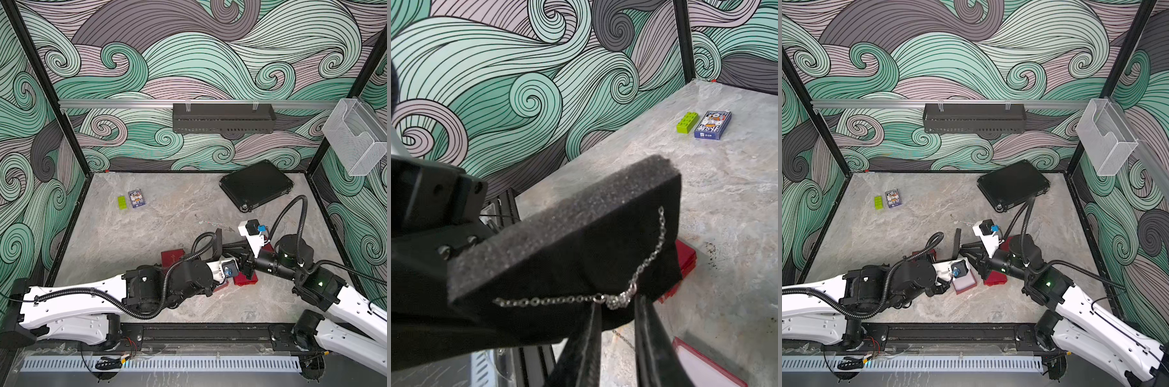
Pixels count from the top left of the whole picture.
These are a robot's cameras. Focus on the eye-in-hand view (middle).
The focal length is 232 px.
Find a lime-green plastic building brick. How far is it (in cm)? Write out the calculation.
Pixel: (686, 123)
Edge pixels: (679, 133), (695, 112)
Span in the image = √((695 - 679)² + (133 - 112)²) = 26 px
Real span ≈ 7.4 cm
Distance = focal length × real span / span in the image = 232 × 7.4 / 26 = 66.0 cm
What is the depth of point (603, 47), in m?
0.70
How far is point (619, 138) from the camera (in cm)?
70.4
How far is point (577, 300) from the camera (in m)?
0.09
